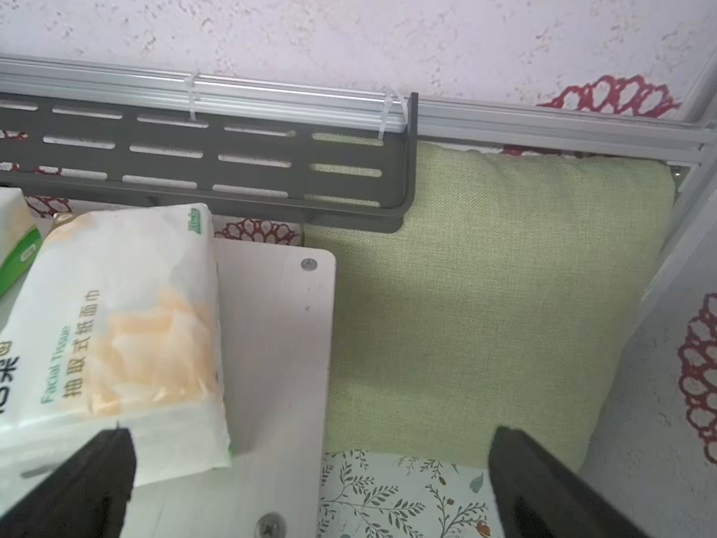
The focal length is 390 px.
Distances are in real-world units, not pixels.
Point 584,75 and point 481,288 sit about 233 mm from each other.
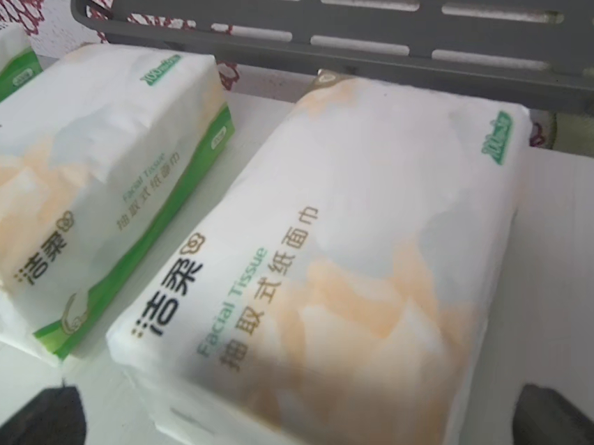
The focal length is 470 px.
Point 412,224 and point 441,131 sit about 42 mm from each other.
